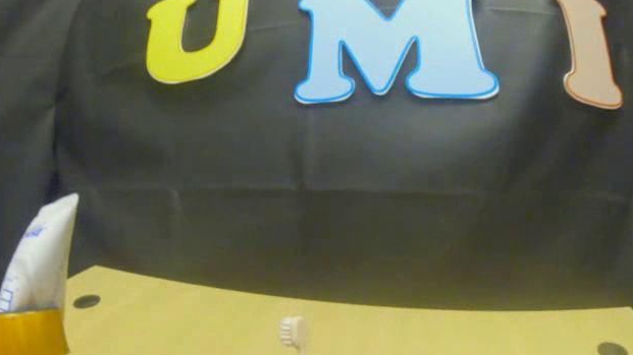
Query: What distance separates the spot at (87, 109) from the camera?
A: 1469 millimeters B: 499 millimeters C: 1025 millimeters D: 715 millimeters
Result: D
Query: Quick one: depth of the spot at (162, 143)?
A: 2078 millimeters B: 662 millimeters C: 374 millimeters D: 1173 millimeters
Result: B
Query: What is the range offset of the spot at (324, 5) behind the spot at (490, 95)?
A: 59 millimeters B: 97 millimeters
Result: B
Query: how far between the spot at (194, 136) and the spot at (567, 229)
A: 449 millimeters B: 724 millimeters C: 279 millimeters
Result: B
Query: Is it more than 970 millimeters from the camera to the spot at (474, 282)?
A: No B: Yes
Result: A
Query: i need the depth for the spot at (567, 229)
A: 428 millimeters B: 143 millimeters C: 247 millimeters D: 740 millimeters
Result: A
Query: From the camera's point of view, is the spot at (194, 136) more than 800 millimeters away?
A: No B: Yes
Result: A
